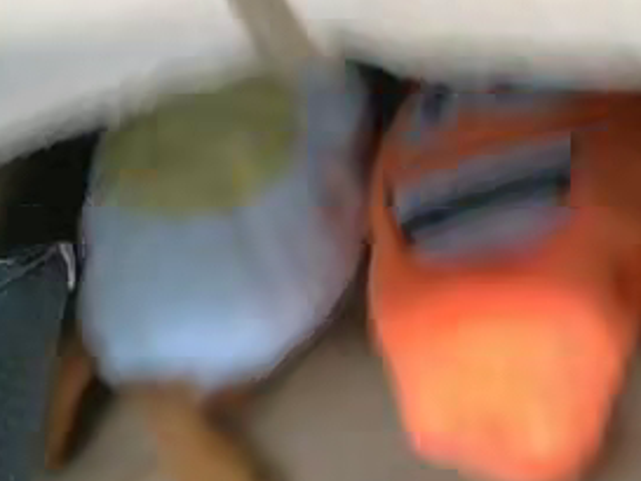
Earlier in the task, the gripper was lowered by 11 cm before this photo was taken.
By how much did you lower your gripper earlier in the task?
I lowered my gripper by 11 cm.
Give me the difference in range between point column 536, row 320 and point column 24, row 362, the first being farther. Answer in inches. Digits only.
2
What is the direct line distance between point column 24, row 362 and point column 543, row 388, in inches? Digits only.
3
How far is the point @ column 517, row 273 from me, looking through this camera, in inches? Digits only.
6
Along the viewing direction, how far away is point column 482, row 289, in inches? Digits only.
6
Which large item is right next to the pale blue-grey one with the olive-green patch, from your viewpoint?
A bright orange item is to the right of the pale blue-grey one.
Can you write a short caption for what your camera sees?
A blurry view of a pale blue-grey item and a bright orange item side by side beneath a whitish surface.
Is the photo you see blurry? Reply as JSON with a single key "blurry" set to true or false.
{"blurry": true}
